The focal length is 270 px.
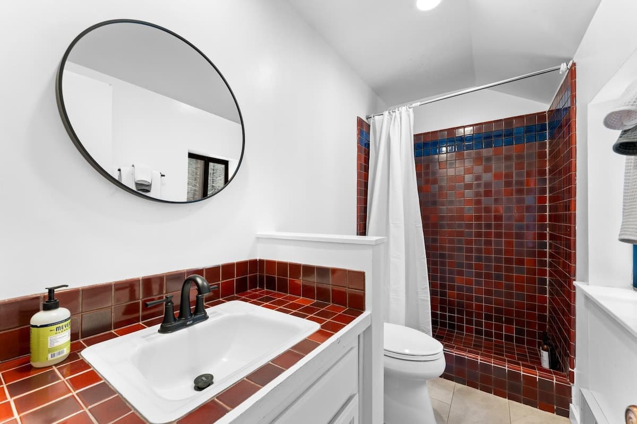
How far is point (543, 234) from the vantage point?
220 cm

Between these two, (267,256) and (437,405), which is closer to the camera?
(267,256)

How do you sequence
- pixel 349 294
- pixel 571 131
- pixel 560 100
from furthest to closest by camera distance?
pixel 560 100
pixel 571 131
pixel 349 294

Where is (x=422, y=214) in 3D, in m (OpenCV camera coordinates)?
(1.04, 0.03, 2.71)

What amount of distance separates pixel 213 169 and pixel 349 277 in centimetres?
73

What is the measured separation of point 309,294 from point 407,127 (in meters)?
1.69

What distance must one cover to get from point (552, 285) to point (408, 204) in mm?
1221

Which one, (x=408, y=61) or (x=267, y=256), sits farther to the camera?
(x=408, y=61)

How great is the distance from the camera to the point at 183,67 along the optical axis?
1.08m

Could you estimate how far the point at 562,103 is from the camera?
1.80 metres

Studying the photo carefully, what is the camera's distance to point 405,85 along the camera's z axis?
8.27 feet

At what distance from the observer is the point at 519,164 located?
2.29 meters

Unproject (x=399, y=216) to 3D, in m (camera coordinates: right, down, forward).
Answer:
(0.65, 0.04, 2.17)

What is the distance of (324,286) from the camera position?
1138 mm

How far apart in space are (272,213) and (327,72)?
119 cm

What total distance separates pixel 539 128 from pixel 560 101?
0.43 meters

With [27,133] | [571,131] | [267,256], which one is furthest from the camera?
[571,131]

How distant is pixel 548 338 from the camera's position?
2.06 m

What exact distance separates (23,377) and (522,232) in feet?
9.53

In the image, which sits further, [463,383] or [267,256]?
[463,383]

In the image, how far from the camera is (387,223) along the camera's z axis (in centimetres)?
226

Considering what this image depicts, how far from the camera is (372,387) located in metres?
1.01

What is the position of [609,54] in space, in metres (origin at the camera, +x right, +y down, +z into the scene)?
(1.26, -0.68, 1.17)
